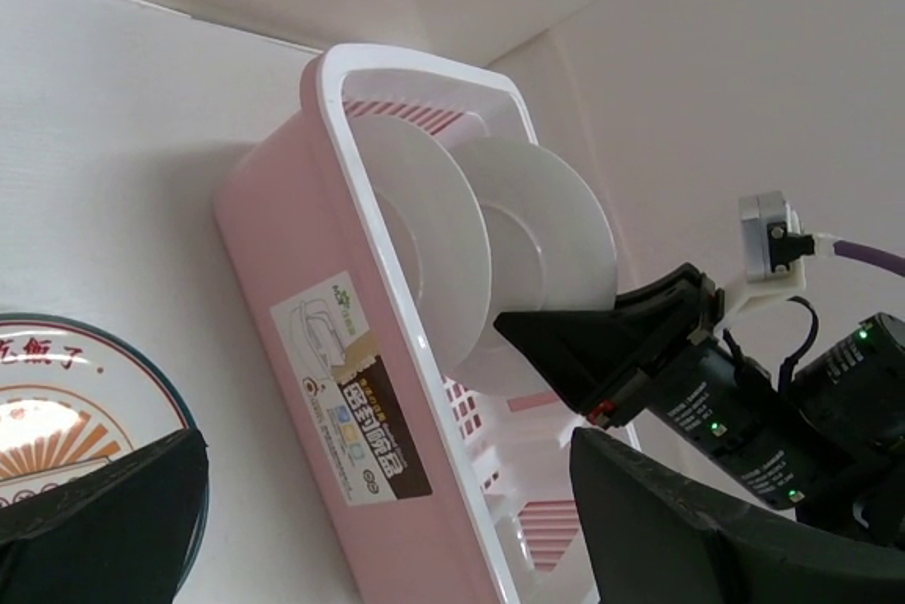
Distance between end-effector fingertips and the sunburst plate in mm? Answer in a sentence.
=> The sunburst plate lies roughly 249 mm from the fingertips.
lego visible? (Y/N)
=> N
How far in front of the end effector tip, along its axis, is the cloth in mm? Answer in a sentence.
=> I can't find the cloth in this picture.
